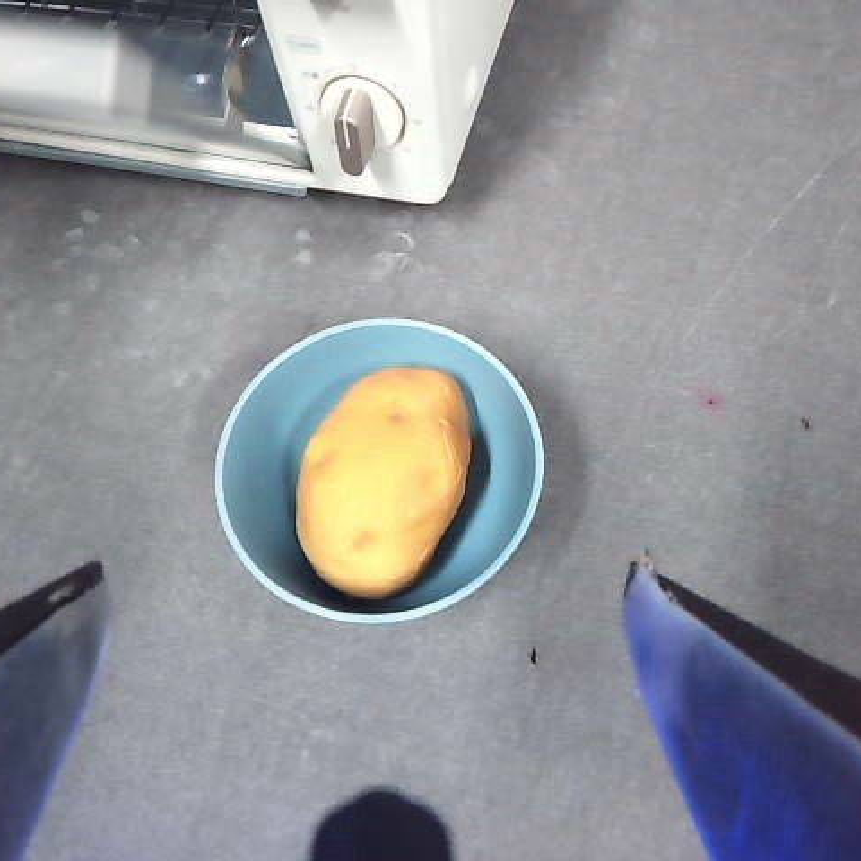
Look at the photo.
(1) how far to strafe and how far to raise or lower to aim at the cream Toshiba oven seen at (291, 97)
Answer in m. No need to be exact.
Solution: left 0.03 meters; up 0.08 meters
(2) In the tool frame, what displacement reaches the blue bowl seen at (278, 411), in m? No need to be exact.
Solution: left 0.04 meters; down 0.04 meters; forward 0.19 meters
